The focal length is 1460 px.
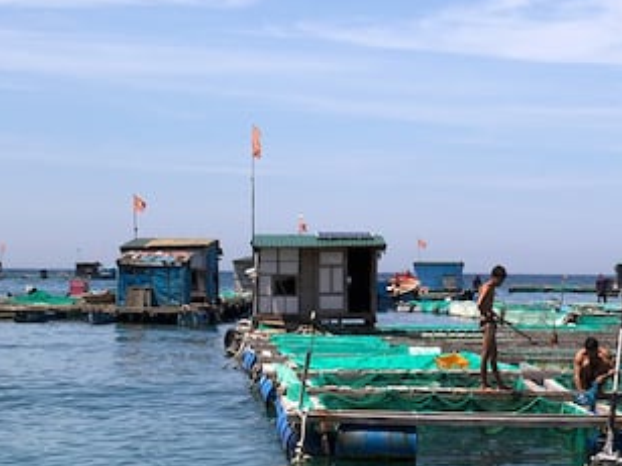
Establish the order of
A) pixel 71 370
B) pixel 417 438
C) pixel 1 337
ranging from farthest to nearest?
pixel 1 337, pixel 71 370, pixel 417 438

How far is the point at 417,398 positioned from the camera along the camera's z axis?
23.3m

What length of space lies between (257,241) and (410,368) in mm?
18795

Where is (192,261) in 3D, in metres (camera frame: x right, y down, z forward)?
(-5.43, 1.30, 68.84)

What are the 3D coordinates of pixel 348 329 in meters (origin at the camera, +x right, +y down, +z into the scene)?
(1.26, 3.21, 48.59)

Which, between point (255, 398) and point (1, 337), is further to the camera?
point (1, 337)

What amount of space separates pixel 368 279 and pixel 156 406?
1669 cm

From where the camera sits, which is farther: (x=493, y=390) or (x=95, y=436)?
(x=95, y=436)

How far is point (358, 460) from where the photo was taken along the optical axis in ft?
72.5

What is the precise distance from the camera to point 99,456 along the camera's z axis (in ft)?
85.4

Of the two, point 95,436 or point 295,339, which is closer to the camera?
point 95,436

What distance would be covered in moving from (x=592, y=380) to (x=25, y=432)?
11.9 metres

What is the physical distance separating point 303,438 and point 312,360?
35.7 feet

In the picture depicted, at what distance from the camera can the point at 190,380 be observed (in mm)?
40992

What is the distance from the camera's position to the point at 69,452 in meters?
26.6

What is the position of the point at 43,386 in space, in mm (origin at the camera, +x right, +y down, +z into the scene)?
(-7040, 4051, 39881)

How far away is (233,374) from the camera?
139 ft

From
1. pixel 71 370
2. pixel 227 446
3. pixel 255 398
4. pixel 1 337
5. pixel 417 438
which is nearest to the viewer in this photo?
pixel 417 438

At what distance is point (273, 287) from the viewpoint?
50.0 metres

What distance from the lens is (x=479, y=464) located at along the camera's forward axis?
21761 millimetres

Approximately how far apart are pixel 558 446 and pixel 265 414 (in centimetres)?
1045

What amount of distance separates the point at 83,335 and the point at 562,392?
1601 inches

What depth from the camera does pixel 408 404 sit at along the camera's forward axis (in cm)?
2320
